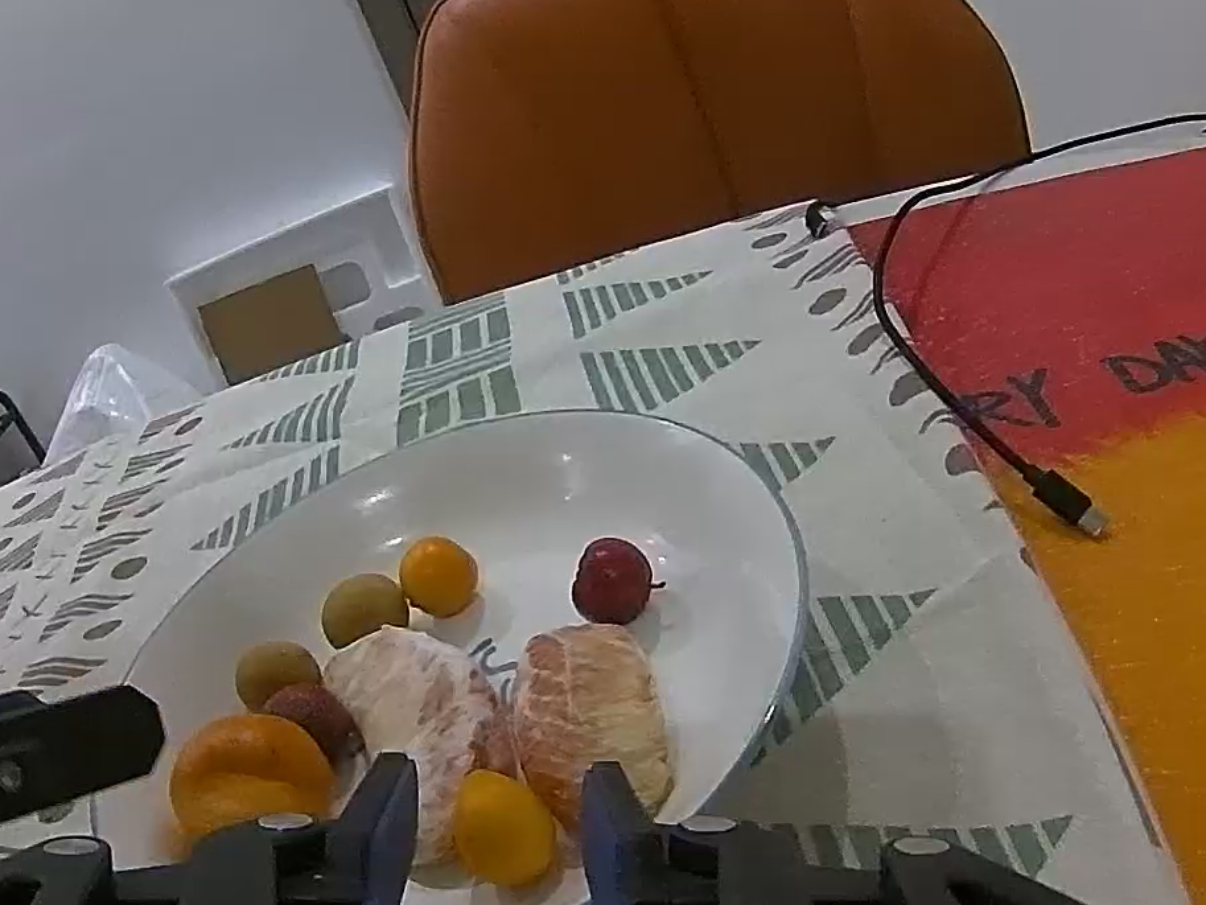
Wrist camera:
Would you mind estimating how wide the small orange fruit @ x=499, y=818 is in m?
A gripper closing on the small orange fruit @ x=499, y=818 needs an opening of about 0.023 metres.
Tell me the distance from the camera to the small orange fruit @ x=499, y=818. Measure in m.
From the look of it, the small orange fruit @ x=499, y=818 is 0.216 metres from the camera.
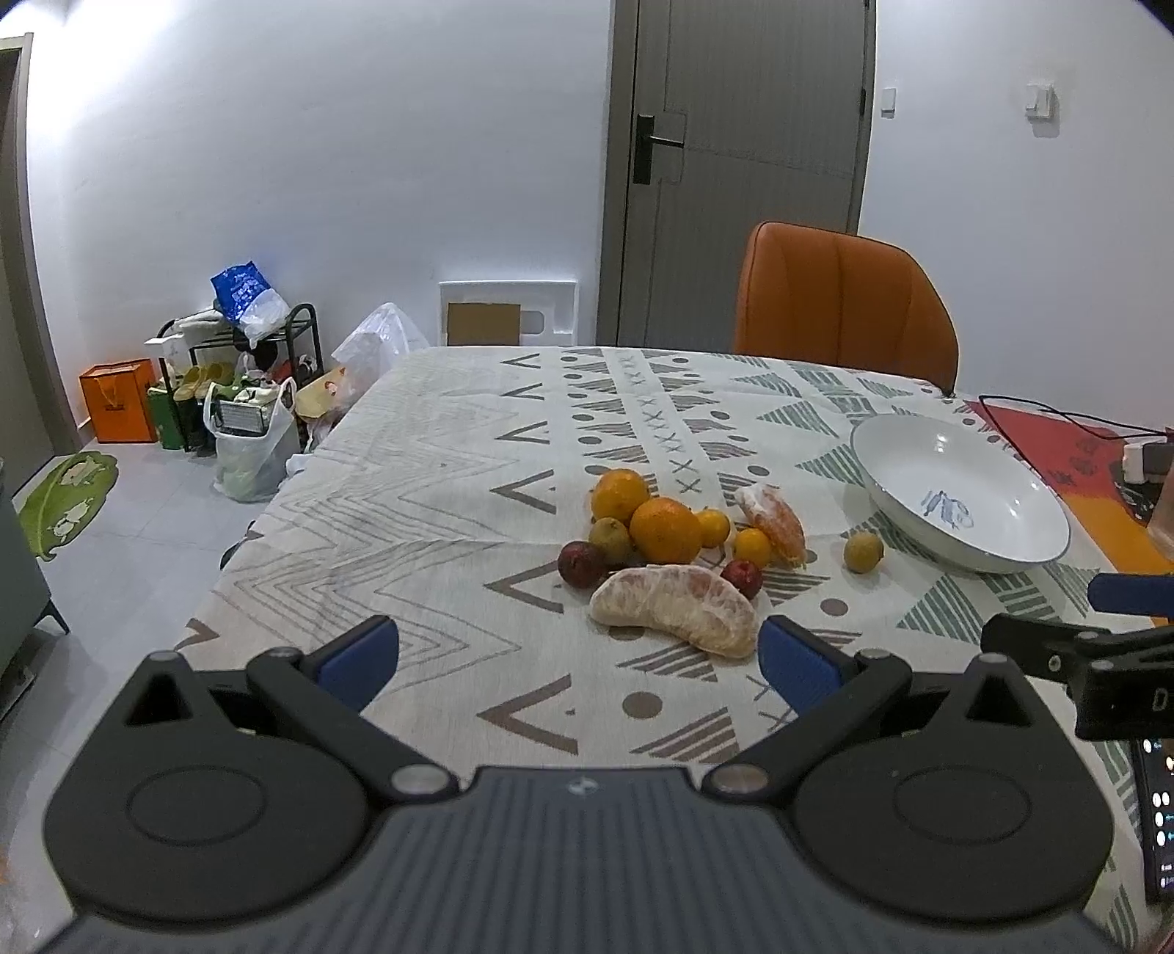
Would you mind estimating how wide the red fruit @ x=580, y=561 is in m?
A gripper closing on the red fruit @ x=580, y=561 needs an opening of about 0.026 metres.
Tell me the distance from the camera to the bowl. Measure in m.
From the look of it, the bowl is 0.383 metres from the camera.
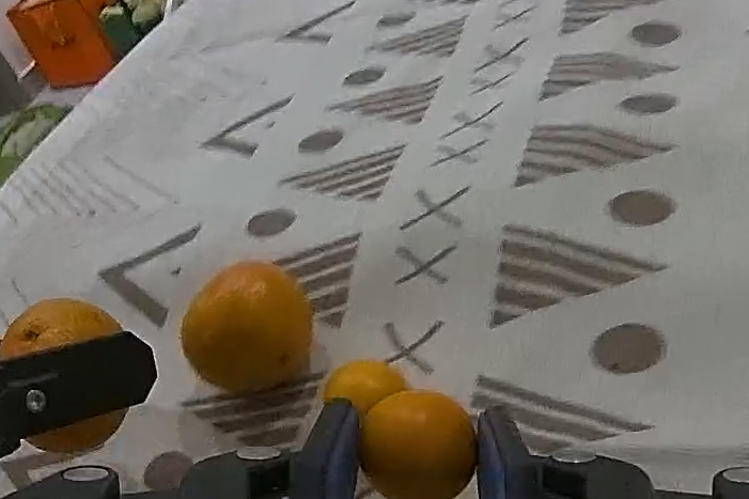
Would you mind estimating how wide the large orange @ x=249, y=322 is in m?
A gripper closing on the large orange @ x=249, y=322 needs an opening of about 0.038 metres.
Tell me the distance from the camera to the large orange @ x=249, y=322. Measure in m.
From the look of it, the large orange @ x=249, y=322 is 0.215 metres from the camera.
